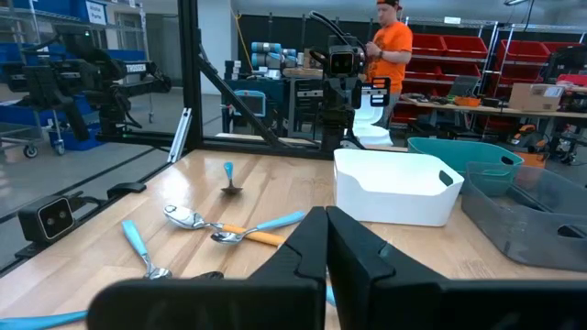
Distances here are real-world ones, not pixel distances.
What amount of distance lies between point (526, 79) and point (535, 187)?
14.028ft

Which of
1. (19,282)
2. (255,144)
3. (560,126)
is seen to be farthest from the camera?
(560,126)

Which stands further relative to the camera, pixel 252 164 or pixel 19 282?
pixel 252 164

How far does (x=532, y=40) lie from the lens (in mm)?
3869

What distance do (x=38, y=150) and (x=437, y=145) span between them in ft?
14.383

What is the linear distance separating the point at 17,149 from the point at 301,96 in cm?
412.6

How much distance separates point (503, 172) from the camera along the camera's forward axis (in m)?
0.565

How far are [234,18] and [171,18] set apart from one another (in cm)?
98.8

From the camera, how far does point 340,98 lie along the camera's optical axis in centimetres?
53.9

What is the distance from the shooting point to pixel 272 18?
4.172 meters

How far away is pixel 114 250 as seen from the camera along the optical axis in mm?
372

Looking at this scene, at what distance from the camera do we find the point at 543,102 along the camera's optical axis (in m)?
2.589

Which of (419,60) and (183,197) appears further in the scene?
(419,60)

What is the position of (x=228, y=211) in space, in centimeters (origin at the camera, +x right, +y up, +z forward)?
(-10.8, -7.2, 48.3)

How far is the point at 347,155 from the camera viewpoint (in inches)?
22.07

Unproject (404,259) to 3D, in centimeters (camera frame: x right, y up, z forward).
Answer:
(2.4, -2.1, 6.6)

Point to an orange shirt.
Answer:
[388, 46]

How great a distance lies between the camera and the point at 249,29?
4.275 m
